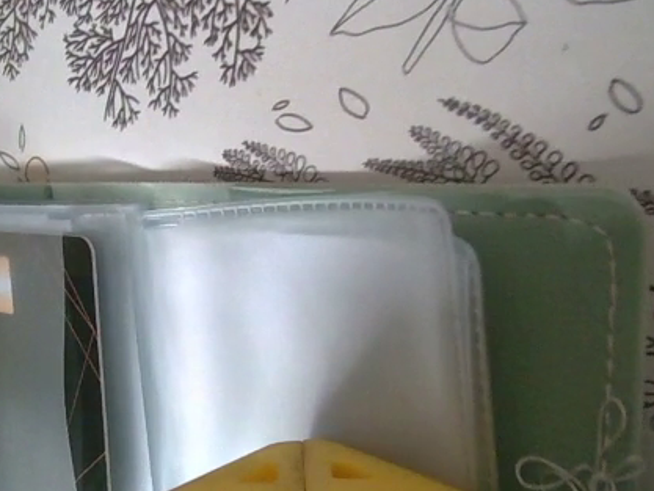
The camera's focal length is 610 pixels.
Question: Does the open holder at <543, 316> or the point at <35, 140> sit farther from the camera?
Answer: The point at <35, 140> is the more distant one.

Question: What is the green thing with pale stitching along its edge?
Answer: A card holder

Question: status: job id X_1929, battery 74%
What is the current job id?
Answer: The current job id is X_1929.

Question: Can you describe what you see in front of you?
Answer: A green holder with clear plastic pockets lies open on a white surface printed with dark leaf and plant drawings. A card is partly visible in a pocket on the left, and the yellow tips of the gripper show at the bottom.

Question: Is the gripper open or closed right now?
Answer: Closed

Question: Find the distance between the point at <364, 237> and the camera.
Answer: I'd say 3.4 inches.

